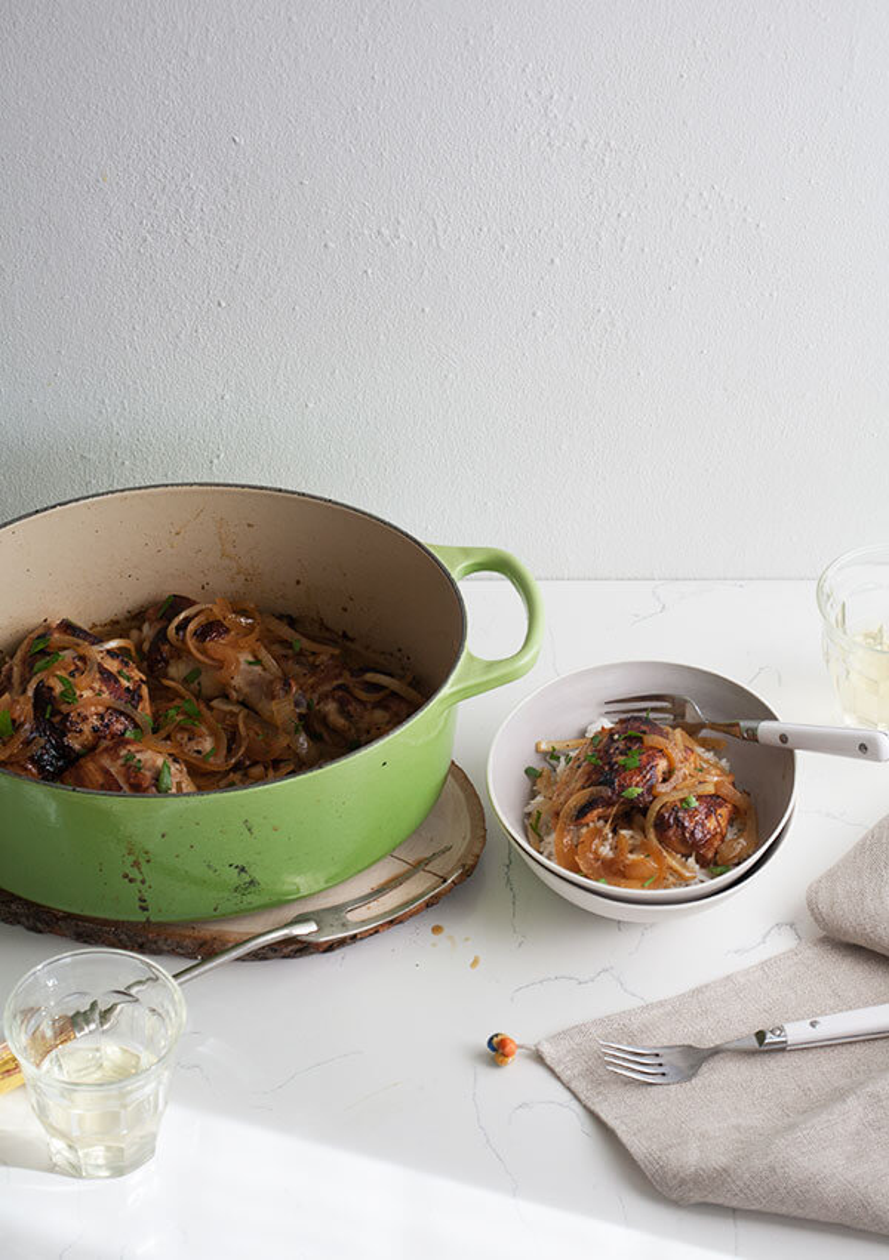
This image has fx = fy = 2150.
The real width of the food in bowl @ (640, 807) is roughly 11.4 cm.
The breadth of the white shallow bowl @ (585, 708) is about 16.4 cm.
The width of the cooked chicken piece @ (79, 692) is 7.5 cm.
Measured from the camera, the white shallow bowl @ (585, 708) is 118.0 cm away.
